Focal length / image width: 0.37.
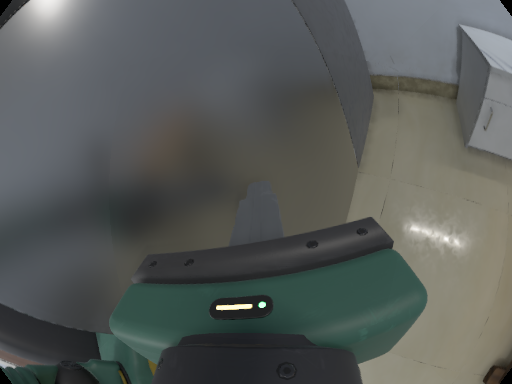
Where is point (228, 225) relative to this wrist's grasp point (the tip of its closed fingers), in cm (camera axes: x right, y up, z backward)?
(-3.3, -3.4, -0.2)

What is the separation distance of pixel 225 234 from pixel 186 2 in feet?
0.78

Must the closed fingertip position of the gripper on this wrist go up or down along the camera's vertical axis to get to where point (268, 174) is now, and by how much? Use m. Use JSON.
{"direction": "up", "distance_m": 0.022}

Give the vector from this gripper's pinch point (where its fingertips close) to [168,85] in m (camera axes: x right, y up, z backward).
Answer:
(-0.072, 0.082, 0.069)

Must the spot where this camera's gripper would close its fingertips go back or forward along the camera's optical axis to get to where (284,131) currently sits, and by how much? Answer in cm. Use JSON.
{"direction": "forward", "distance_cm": 5.2}

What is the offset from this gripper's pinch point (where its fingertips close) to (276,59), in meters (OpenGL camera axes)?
(0.022, 0.176, -0.018)

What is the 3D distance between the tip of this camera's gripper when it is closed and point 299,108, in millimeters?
160

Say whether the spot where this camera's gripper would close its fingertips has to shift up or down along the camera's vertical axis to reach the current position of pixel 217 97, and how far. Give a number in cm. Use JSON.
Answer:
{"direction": "up", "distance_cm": 8.7}

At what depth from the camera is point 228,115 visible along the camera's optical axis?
0.544ft

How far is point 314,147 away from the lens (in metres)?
0.32

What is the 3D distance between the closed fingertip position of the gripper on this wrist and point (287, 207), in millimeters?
98

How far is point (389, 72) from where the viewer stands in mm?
660

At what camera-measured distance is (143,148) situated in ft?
0.37

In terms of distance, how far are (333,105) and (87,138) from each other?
44.1cm

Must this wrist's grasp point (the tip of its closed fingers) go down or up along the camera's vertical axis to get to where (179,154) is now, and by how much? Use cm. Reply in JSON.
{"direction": "up", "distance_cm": 3.0}

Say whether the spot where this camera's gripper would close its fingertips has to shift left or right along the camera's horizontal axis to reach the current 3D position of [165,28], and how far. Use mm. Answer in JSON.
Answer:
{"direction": "left", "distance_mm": 79}

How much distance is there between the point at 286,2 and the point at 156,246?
397 millimetres

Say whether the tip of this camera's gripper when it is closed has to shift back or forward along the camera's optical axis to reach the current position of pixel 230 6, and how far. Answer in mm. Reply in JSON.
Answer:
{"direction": "back", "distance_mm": 53}

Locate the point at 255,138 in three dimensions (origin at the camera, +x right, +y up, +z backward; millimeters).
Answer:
(-1, 58, -199)

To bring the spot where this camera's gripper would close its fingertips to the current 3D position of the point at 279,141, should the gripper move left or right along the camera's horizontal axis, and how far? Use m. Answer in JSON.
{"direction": "right", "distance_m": 0.025}
